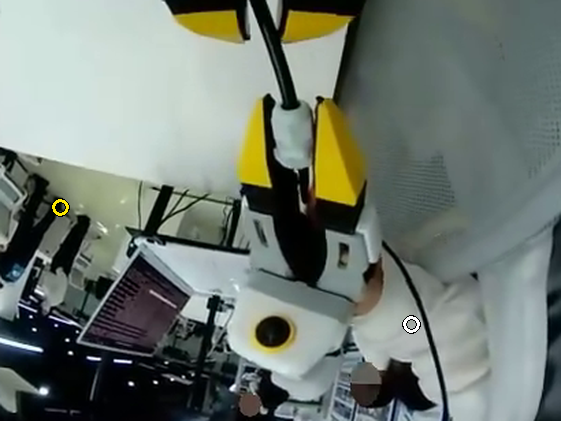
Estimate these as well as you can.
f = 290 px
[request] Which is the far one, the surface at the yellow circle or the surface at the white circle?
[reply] The surface at the yellow circle.
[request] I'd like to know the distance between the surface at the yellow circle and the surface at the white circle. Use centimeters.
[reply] 403.8 centimeters.
